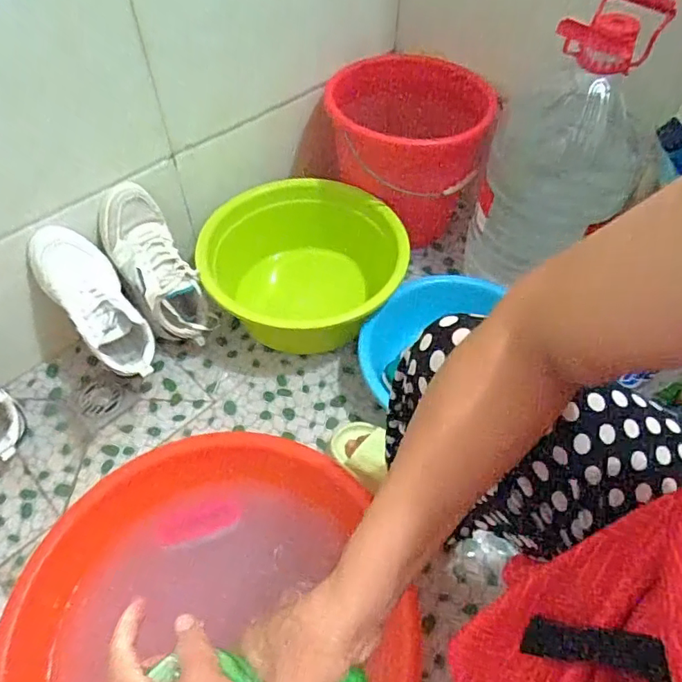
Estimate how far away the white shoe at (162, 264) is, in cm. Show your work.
Opposite edges: (113, 186), (204, 345)
Actual size parallel to the image plane ≈ 32.6 cm
Size in pixels = √((204 − 113)² + (345 − 186)²) = 183 px
Focal length ≈ 520 px
Distance = focal length × actual size / size in pixels = 520 × 32.6 / 183 = 92.6 cm
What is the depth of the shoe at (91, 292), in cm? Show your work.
Opposite edges: (38, 229), (153, 371)
Actual size parallel to the image plane ≈ 31.3 cm
Size in pixels = √((153 − 38)² + (371 − 229)²) = 183 px
Distance = focal length × actual size / size in pixels = 520 × 31.3 / 183 = 88.9 cm
